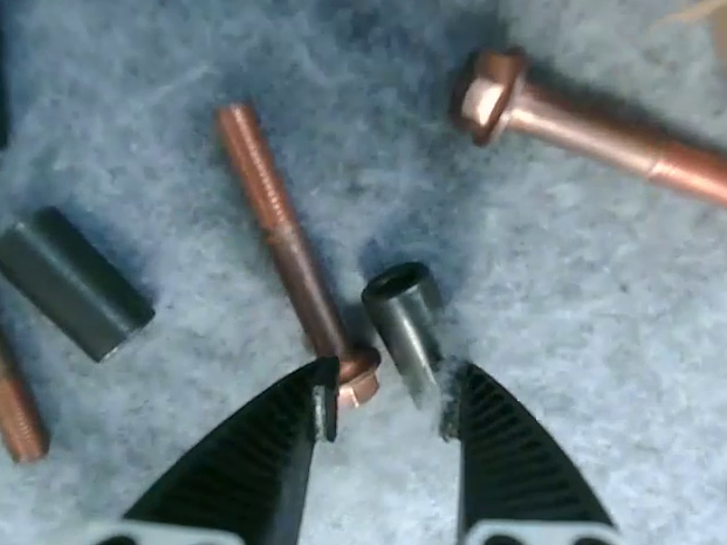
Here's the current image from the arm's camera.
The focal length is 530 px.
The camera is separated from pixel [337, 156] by twelve centimetres.
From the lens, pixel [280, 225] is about twelve centimetres away.
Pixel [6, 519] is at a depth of sixteen centimetres.
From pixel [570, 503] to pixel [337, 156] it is eight centimetres.
